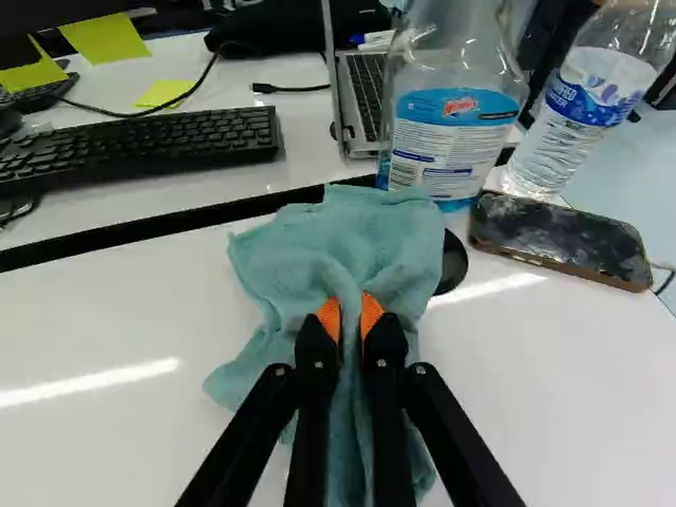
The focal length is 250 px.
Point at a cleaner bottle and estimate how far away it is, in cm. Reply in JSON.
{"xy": [455, 131], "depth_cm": 19.9}
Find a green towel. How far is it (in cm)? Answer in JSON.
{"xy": [349, 238], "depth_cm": 17.5}
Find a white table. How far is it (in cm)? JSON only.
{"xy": [105, 327], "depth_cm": 21.0}
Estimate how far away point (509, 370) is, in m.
0.19
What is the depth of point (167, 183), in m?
0.30
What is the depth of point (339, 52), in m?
0.47
